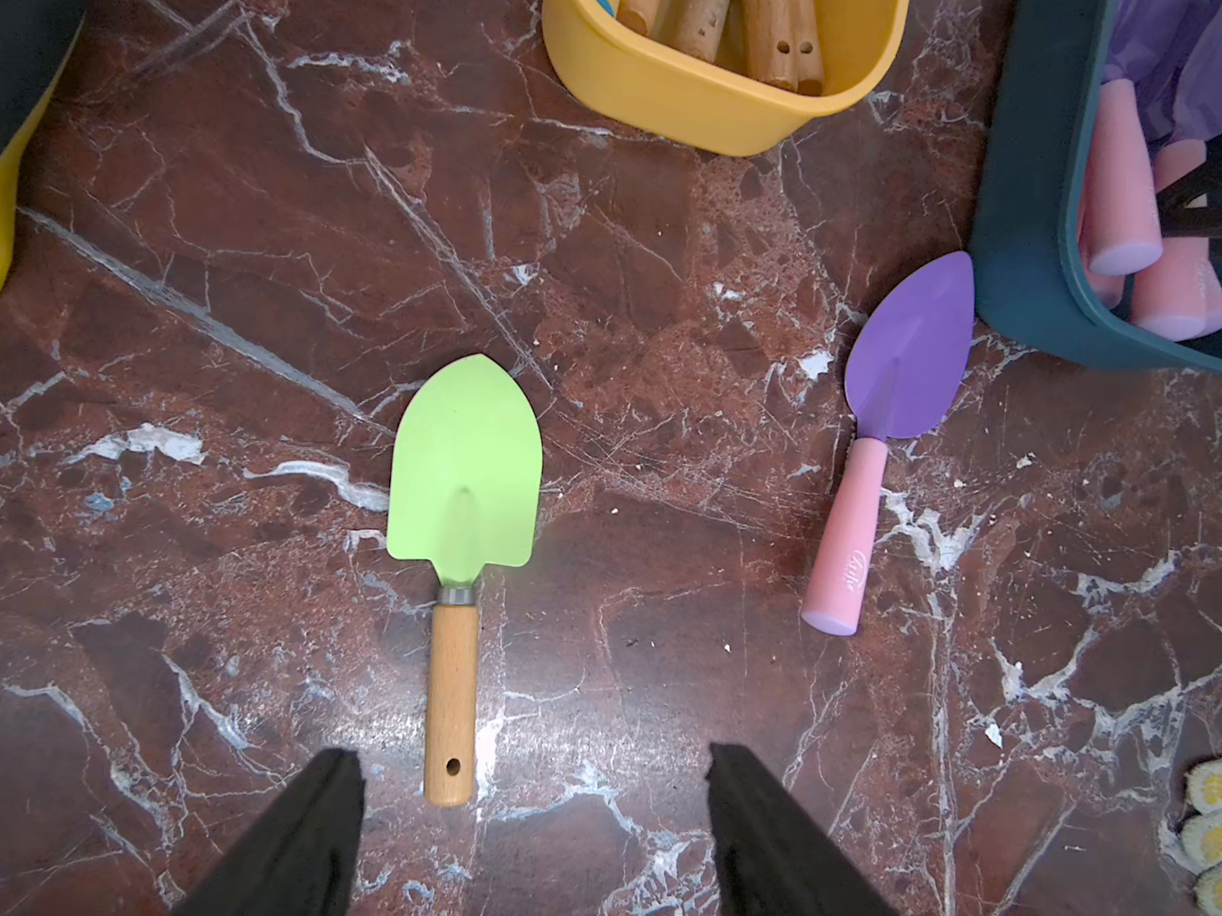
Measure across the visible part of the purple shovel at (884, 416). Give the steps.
Actual span ≈ 21.1 cm
Edges: (800, 614), (954, 253)
Span in the image = √((954 - 800)² + (614 - 253)²) = 392 px
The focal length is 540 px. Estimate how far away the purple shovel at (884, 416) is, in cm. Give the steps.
Distance = focal length · actual span / span in the image = 540 · 21.1 / 392 = 29.1 cm
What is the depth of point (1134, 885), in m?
0.359
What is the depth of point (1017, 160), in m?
0.293
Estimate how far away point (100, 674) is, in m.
0.241
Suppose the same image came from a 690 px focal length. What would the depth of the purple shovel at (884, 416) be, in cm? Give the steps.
Distance = focal length · actual span / span in the image = 690 · 21.1 / 392 = 37.1 cm
